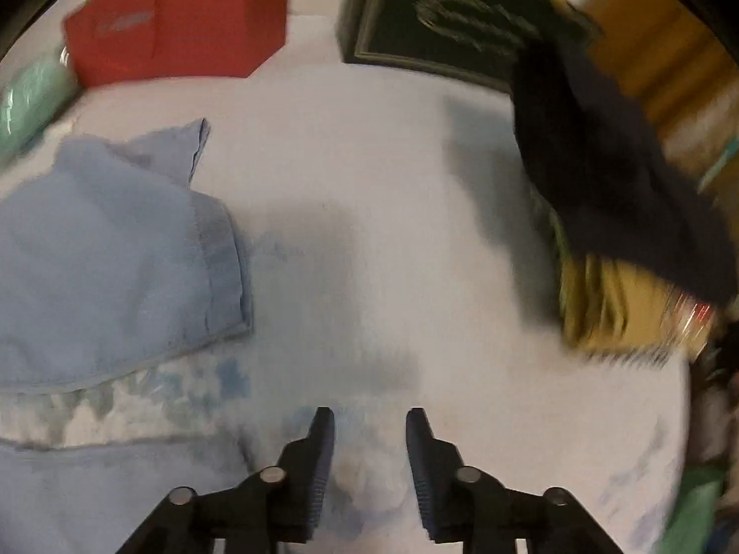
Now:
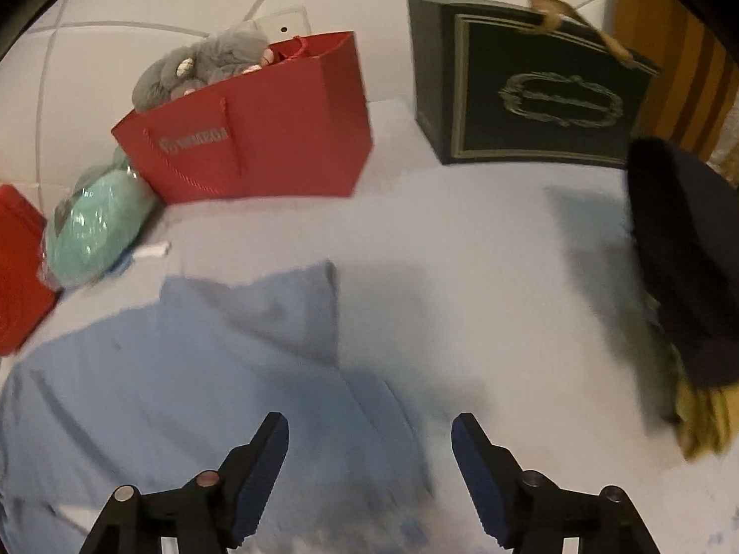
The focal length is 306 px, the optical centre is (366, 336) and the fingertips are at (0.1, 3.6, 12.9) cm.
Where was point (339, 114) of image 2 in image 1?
[255, 7]
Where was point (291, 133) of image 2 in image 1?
[208, 19]
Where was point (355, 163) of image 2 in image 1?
[260, 50]
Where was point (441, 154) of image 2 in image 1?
[344, 52]
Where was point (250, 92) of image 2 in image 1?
out of view
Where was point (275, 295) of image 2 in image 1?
[149, 147]
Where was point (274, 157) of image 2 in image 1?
[187, 40]
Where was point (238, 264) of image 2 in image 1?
[129, 128]
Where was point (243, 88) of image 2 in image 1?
out of view
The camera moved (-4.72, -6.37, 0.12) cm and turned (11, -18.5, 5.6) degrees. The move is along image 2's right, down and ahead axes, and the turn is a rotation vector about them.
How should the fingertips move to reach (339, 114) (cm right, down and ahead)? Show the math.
Match in image 1: (255, 7)
Lens distortion: too large to triangulate
Estimated depth ≈ 20.5 cm
Right of the camera ≈ -2.3 cm
Down from the camera ≈ -18.5 cm
Offset = (right, down, depth) − fingertips = (-2.3, -18.5, 20.5) − (0.1, 3.6, 12.9) = (-2.4, -22.1, 7.6) cm
Between the fingers? no
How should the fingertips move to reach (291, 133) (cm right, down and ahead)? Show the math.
Match in image 1: (208, 19)
Lens distortion: too large to triangulate
Estimated depth ≈ 21.5 cm
Right of the camera ≈ -6.5 cm
Down from the camera ≈ -17.4 cm
Offset = (right, down, depth) − fingertips = (-6.5, -17.4, 21.5) − (0.1, 3.6, 12.9) = (-6.6, -21.0, 8.6) cm
Between the fingers? no
